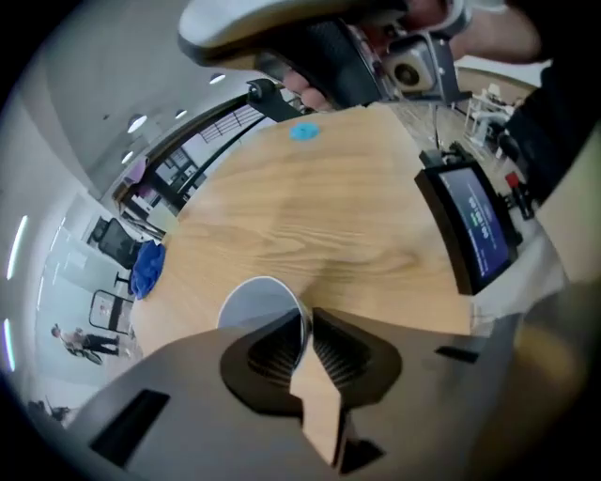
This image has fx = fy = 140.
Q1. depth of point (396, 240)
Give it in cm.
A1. about 21.6 cm

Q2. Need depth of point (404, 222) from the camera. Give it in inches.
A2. about 9.0 in

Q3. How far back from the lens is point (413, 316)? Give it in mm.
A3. about 152 mm

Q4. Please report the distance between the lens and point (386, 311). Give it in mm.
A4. about 168 mm

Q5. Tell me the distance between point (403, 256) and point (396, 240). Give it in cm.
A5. about 3.1 cm

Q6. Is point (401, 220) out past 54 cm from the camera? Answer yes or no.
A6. no

